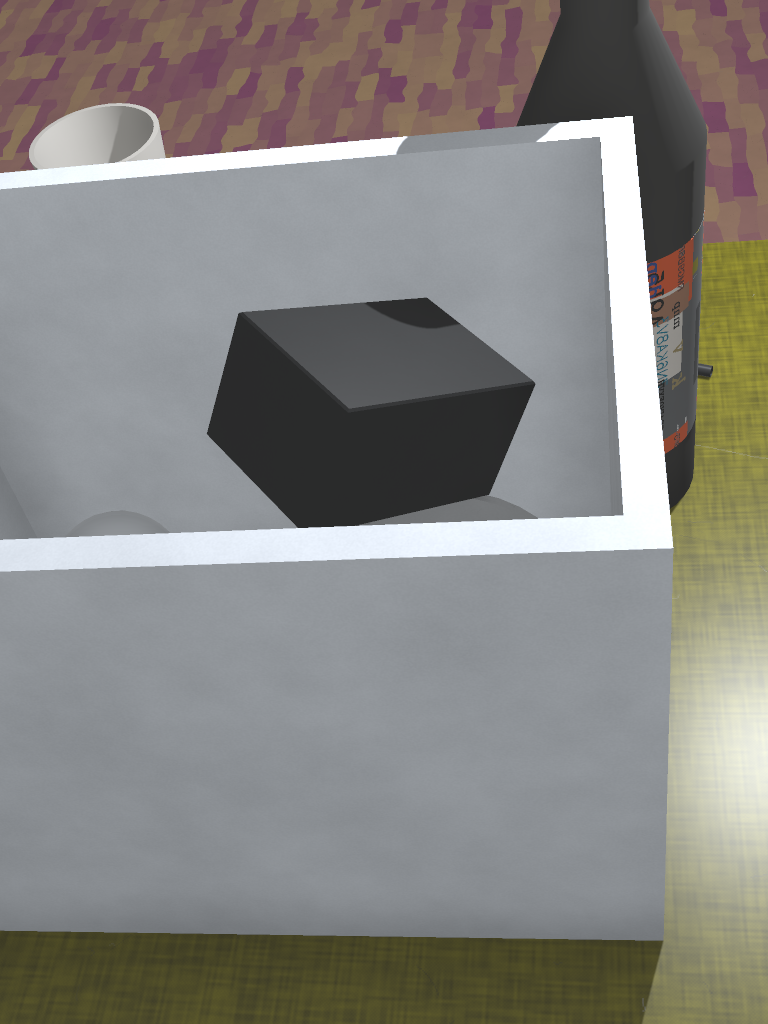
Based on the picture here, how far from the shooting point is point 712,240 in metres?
2.126

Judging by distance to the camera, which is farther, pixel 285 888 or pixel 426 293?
pixel 426 293

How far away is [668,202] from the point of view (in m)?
0.482

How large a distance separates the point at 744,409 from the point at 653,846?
0.978ft

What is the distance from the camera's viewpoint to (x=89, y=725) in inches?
15.33

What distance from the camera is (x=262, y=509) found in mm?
593

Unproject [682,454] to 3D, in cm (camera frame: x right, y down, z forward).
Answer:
(13.9, -2.7, 59.0)

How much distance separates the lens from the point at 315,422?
1.282ft

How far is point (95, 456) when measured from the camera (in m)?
0.575

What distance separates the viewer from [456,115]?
252.4cm

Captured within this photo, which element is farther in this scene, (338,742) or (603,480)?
(603,480)

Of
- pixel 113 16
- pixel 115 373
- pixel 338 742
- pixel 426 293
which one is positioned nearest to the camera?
pixel 338 742

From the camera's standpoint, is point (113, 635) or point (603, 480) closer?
point (113, 635)

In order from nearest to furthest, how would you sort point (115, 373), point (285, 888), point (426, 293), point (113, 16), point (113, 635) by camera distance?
point (113, 635) < point (285, 888) < point (426, 293) < point (115, 373) < point (113, 16)

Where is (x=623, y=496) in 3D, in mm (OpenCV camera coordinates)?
(61, -4, 322)

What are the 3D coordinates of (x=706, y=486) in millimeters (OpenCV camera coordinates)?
(156, -12, 615)

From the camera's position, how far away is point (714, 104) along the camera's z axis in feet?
7.909

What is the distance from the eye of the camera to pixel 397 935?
482 mm

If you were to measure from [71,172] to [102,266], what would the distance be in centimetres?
3.8

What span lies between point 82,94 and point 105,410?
2.498m

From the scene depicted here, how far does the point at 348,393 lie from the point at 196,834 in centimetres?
16.4

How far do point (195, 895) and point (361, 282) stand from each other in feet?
0.788

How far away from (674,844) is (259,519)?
23.8 centimetres
